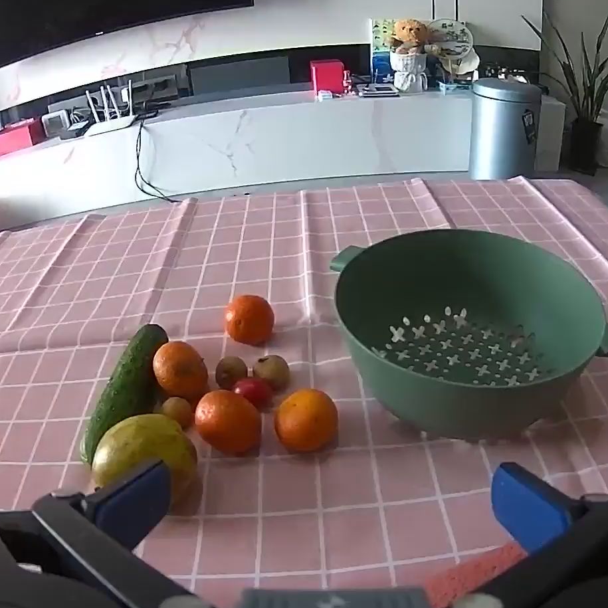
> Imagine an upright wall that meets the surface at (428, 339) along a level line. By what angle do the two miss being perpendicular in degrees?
6
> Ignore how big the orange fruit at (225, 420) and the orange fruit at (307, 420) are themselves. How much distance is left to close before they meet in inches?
0.5
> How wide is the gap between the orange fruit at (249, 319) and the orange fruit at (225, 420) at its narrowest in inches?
3.6
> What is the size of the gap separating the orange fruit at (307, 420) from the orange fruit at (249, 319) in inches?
3.9
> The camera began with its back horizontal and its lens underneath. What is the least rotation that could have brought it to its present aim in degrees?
56
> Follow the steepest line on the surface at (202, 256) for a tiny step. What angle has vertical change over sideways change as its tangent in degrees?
0
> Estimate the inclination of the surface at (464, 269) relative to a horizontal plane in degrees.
76
